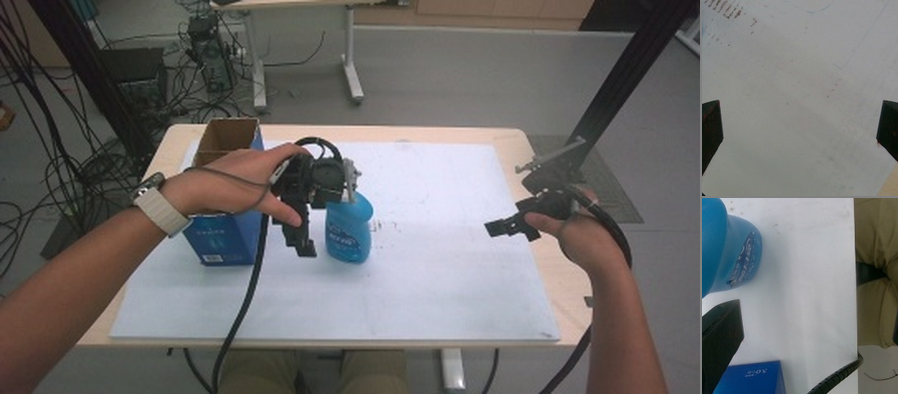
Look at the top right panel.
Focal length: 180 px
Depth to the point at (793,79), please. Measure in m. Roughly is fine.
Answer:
That's 0.29 metres.
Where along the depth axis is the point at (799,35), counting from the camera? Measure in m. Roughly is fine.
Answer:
Somewhere near 0.31 metres.
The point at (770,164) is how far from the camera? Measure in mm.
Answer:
259 millimetres, roughly.
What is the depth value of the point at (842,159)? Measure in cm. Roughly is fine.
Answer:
Close to 26 centimetres.
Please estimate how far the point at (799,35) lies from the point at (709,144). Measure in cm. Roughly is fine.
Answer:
Looks like 27 centimetres.
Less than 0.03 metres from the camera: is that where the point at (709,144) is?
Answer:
no
